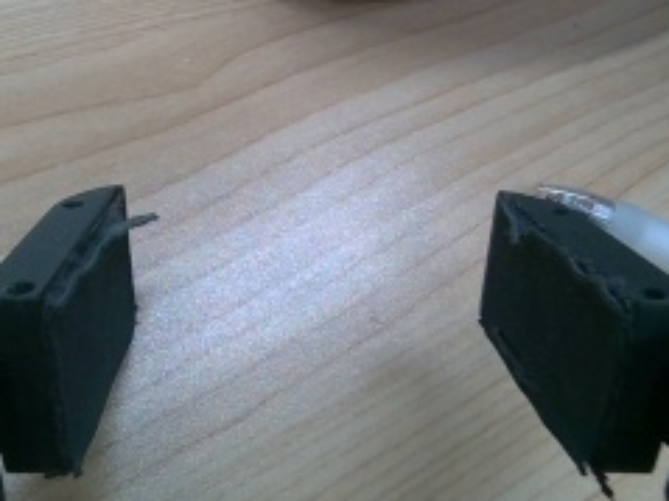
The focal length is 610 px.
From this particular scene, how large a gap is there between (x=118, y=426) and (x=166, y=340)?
16 millimetres

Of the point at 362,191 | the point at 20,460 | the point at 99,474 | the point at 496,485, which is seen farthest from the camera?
the point at 362,191

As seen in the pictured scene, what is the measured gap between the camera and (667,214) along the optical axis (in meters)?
0.159

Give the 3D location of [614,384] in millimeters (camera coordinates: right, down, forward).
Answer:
(33, 16, 75)

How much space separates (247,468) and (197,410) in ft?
0.041

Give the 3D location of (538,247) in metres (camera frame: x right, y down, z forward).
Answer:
(0.028, 0.000, 0.088)

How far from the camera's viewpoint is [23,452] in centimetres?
6.5

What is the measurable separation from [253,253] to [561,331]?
57 millimetres

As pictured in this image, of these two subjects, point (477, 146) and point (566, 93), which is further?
point (566, 93)

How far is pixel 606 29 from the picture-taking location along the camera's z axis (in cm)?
19.1

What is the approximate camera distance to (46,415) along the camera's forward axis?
0.065m

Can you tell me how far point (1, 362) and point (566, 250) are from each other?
0.071 m

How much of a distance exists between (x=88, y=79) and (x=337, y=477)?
0.305ft

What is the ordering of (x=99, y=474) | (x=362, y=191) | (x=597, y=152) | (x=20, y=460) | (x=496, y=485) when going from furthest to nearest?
(x=597, y=152)
(x=362, y=191)
(x=496, y=485)
(x=99, y=474)
(x=20, y=460)

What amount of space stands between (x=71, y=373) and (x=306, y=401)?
48mm

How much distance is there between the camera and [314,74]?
0.145 meters

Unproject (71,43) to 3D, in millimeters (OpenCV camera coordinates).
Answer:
(-57, -45, 126)

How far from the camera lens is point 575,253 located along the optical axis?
0.083m

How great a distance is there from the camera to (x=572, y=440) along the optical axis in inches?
3.29

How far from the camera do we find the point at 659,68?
0.622ft

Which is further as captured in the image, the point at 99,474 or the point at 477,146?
the point at 477,146

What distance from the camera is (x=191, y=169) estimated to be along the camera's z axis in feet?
0.397

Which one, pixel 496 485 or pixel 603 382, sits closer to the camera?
pixel 603 382
